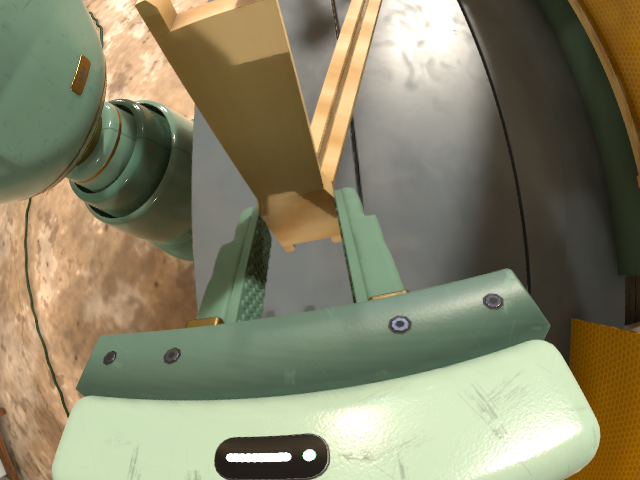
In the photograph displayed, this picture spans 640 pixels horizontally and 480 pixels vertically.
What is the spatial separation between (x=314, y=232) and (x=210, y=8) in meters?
0.127

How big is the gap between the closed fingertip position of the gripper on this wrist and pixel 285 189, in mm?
30

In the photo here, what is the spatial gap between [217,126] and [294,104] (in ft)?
0.077

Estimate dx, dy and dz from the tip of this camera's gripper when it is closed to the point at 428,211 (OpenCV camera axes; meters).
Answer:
(0.093, -0.010, 0.080)

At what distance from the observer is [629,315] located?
33.1 centimetres

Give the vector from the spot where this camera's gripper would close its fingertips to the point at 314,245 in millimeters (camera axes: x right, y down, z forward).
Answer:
(5, 16, 84)

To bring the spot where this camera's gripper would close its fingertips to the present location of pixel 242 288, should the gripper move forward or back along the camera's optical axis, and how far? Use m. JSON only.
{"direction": "back", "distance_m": 0.053}

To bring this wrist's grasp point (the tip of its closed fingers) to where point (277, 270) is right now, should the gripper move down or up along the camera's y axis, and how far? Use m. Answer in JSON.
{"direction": "down", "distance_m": 0.035}

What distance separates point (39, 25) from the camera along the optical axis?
0.648 feet

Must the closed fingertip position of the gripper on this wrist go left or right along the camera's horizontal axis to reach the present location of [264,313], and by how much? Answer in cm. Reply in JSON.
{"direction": "left", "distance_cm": 3.4}

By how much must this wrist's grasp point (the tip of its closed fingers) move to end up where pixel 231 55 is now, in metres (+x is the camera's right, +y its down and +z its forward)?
(-0.012, -0.031, -0.090)

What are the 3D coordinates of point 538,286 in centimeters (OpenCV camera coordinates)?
(18.6, 4.0, 22.0)

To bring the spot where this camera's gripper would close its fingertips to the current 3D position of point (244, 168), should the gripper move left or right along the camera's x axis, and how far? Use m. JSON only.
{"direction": "left", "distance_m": 0.017}

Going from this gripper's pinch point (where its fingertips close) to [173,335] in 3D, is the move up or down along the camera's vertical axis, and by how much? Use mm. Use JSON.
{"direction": "down", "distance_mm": 35}

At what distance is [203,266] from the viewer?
0.240 metres

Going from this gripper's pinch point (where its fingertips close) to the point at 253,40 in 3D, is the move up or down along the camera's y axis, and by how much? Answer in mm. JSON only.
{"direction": "up", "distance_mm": 33}

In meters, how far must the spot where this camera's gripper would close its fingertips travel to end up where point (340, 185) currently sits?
0.095

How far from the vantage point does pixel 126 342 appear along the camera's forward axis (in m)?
0.068

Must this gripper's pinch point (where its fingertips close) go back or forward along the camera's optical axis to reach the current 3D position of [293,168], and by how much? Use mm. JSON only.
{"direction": "back", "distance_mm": 41}

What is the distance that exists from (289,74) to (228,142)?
0.031 m
